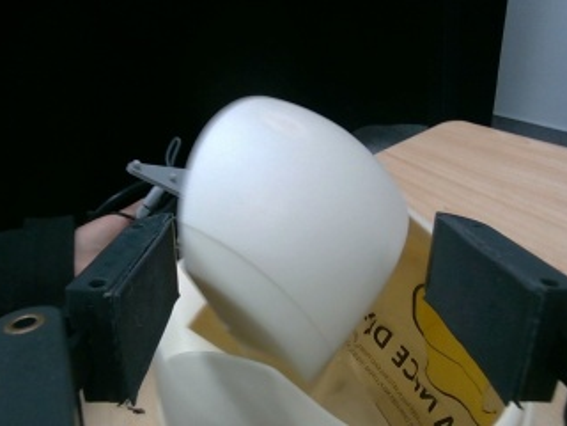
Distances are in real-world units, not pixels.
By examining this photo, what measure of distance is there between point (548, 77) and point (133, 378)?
1.73 m

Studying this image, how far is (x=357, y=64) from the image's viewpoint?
1.44 meters

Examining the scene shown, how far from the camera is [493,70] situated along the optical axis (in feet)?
4.31

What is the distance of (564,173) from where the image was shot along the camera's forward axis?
0.43m

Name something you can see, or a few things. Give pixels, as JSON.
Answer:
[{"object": "yellow printed paper", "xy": [413, 355]}]

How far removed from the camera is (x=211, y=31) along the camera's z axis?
1.05m

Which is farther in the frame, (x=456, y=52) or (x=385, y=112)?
(x=385, y=112)

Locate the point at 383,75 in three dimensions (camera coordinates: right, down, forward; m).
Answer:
(0.387, -0.533, 1.503)

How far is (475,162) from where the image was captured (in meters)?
0.48

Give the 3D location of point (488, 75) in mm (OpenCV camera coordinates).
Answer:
(697, -469, 1331)

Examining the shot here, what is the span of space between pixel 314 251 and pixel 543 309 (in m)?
0.05

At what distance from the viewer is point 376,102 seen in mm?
1570

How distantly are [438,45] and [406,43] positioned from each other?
11.0cm

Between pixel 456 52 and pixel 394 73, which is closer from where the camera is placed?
pixel 456 52

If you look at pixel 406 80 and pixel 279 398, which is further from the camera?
pixel 406 80

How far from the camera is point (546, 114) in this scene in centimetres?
146.4

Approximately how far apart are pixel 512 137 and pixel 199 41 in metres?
0.82

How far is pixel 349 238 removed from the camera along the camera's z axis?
4.40 inches
